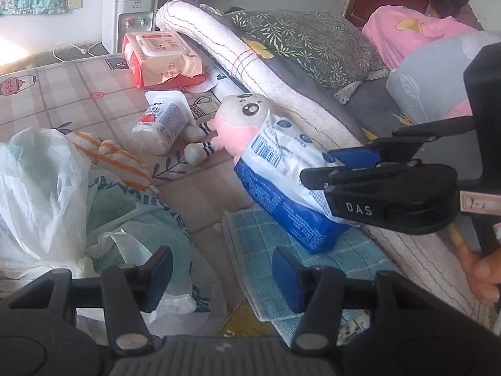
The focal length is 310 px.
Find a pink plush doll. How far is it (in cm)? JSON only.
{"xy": [240, 123], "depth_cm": 35.5}
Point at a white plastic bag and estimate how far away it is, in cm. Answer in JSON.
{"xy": [48, 197], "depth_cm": 17.8}
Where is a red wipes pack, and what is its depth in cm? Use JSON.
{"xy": [162, 58], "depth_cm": 46.2}
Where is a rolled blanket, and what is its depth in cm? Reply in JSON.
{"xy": [257, 71], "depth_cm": 44.5}
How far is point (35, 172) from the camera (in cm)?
19.0
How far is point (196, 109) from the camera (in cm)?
46.5
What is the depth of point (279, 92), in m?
0.428
